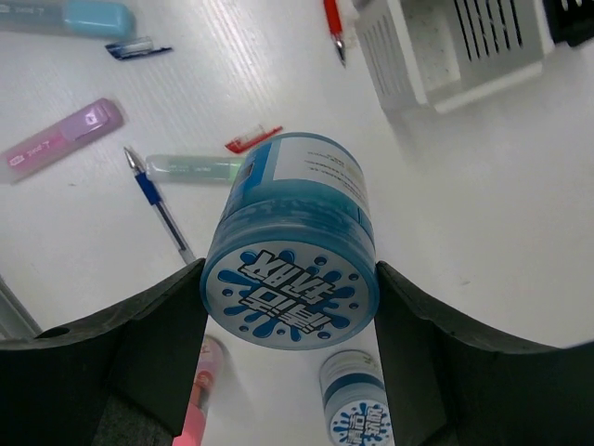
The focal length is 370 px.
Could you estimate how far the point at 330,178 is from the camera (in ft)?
0.46

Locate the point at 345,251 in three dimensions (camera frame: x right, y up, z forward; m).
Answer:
(0.013, -0.010, 0.117)

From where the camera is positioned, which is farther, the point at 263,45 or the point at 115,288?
the point at 115,288

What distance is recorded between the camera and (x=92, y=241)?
0.33 meters

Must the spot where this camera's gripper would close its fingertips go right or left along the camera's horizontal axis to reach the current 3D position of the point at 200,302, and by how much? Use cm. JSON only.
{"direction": "left", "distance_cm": 3.1}

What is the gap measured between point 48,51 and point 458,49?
0.34m

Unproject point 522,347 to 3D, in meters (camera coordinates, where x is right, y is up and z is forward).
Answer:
(0.038, -0.022, 0.063)

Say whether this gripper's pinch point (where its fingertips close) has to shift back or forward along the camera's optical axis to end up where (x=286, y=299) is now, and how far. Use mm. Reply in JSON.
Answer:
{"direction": "back", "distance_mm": 20}

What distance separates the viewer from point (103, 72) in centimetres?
29.7

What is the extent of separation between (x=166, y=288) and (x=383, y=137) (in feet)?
0.86

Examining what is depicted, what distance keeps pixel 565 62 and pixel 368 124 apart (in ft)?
0.60

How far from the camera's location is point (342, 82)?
31.1 cm

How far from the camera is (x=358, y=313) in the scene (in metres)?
0.13

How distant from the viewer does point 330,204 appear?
5.04 inches

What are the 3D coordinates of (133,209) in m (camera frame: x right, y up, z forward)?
(-0.156, 0.010, 0.329)

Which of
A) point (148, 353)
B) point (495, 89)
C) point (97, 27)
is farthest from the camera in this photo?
point (97, 27)

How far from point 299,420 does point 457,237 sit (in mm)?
262

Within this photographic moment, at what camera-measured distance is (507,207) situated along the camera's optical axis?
0.35 metres

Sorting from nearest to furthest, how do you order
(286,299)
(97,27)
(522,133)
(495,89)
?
(286,299), (495,89), (97,27), (522,133)

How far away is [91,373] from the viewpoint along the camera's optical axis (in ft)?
0.21

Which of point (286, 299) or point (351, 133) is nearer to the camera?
point (286, 299)

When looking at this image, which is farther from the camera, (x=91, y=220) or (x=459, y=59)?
(x=91, y=220)

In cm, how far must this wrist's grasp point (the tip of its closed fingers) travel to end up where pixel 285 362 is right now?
26.7

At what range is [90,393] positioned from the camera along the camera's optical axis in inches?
2.56

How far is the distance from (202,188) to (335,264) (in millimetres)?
237

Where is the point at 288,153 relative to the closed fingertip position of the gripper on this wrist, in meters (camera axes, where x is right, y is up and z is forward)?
(-0.001, 0.046, 0.001)

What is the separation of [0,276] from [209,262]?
336 millimetres
